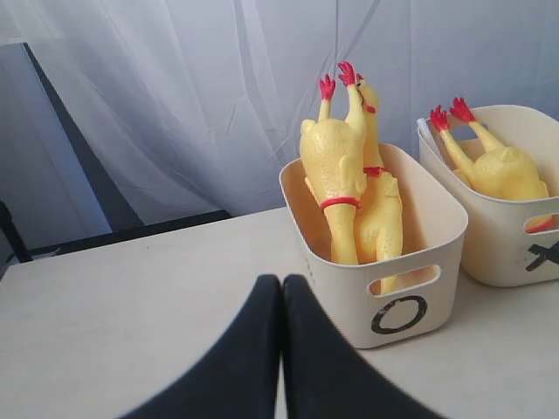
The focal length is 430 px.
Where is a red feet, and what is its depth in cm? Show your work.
Location: (460, 111)
Edge pixels: (454, 99), (467, 122)
Size in the image = sqrt((467 - 454)**2 + (122 - 99)**2) = 26 px
True size ~ 4.0 cm
Distance from the camera = focal length * true size / size in the image = 430 * 4.0 / 26 = 66.2 cm
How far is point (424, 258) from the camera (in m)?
0.427
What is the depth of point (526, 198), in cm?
57.1
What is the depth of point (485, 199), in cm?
47.9
